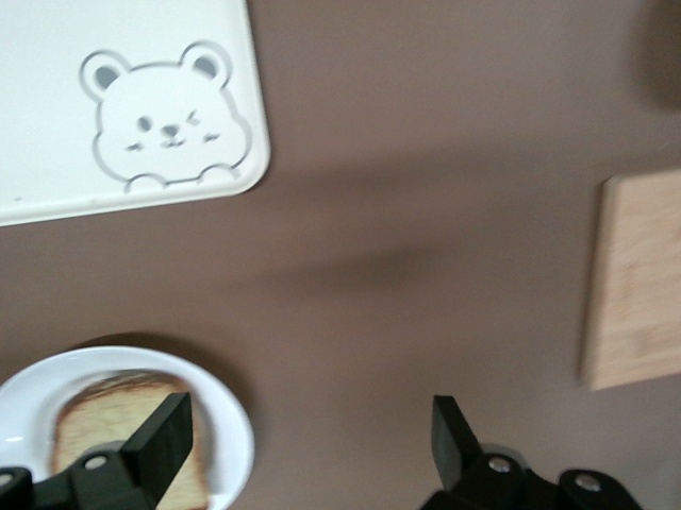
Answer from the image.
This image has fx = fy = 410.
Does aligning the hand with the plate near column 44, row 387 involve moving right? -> no
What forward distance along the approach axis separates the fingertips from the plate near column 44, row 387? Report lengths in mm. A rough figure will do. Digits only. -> 171
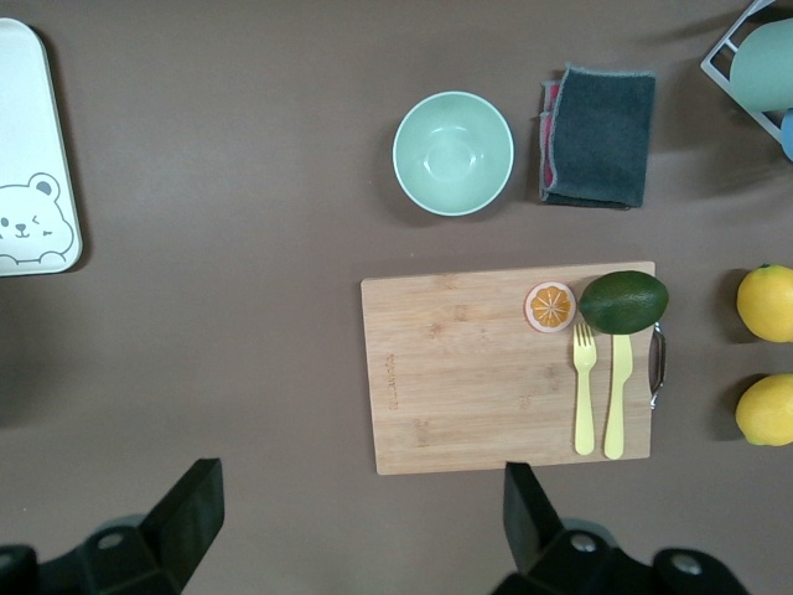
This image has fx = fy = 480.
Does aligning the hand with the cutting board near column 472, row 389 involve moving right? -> yes
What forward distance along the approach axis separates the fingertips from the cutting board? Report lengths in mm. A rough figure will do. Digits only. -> 383
